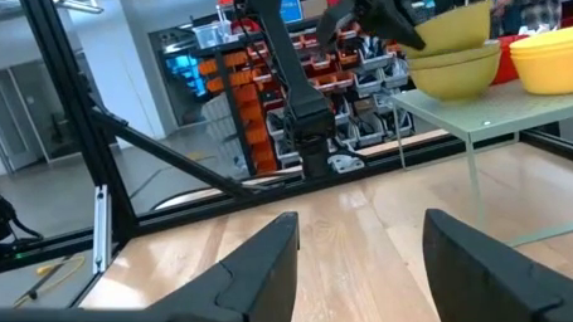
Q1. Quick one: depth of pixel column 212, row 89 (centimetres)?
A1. 277.5

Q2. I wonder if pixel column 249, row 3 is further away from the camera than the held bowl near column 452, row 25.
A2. Yep

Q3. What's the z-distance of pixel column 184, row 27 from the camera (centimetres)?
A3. 499.2

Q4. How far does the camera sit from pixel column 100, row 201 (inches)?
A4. 28.0

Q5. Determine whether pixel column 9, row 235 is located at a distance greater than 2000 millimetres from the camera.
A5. Nope

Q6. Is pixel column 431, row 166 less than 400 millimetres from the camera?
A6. Nope

